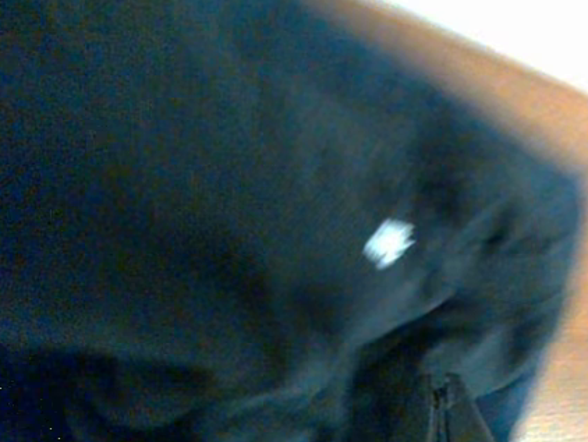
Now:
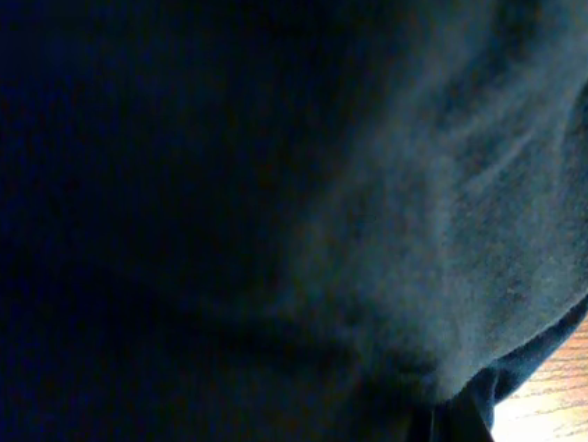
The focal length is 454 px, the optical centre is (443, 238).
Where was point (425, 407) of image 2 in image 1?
on the gripper
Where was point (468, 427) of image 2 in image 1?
on the gripper
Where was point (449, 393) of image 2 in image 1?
on the gripper
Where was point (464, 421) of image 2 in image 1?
on the gripper
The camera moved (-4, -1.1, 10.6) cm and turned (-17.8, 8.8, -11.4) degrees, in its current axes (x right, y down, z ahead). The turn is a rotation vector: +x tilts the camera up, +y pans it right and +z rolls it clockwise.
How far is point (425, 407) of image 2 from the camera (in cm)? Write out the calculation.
Match in image 1: it moves with the camera, so can't triangulate
Depth by eye ≈ 7.7 cm
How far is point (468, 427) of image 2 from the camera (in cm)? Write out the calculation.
Match in image 1: it moves with the camera, so can't triangulate
Depth by eye ≈ 6.9 cm
